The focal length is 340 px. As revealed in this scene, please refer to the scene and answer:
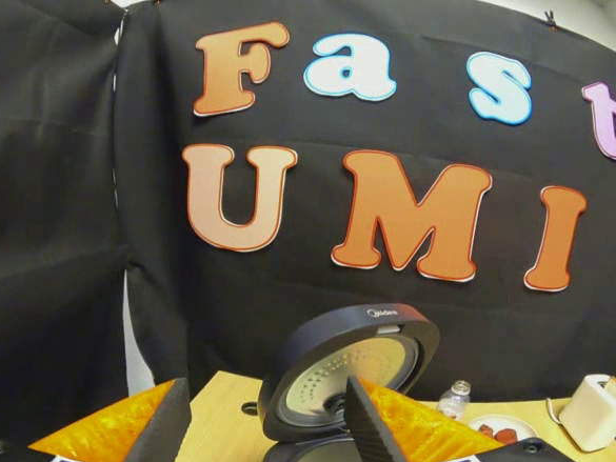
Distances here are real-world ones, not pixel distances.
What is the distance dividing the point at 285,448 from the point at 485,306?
2.126 ft

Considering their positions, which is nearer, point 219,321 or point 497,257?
point 497,257

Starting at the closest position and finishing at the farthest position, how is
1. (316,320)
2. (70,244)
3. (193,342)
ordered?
(316,320) → (70,244) → (193,342)

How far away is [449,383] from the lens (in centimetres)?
80.9

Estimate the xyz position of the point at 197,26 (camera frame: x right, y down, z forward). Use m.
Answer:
(-0.318, -0.746, 0.843)

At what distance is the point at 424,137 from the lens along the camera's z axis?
777 millimetres

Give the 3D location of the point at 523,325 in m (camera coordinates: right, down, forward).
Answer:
(0.613, 0.281, 0.766)

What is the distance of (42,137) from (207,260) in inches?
24.47

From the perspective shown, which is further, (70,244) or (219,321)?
(219,321)

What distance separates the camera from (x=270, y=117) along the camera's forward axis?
32.97 inches

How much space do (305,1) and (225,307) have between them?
1.091 metres

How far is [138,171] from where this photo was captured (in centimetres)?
92.8

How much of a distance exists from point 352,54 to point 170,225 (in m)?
0.785

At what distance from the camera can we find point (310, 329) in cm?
33.7

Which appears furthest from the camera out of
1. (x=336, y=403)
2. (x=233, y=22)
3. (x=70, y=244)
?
(x=233, y=22)

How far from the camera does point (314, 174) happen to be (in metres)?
0.825

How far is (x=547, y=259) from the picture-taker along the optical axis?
2.441ft

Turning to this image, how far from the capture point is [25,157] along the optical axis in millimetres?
574

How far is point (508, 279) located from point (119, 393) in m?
1.277

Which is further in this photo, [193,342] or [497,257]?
[193,342]

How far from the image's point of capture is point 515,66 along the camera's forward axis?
0.710m

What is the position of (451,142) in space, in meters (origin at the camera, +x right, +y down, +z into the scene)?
(0.363, -0.252, 0.767)

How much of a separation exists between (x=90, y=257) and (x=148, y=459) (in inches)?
36.40
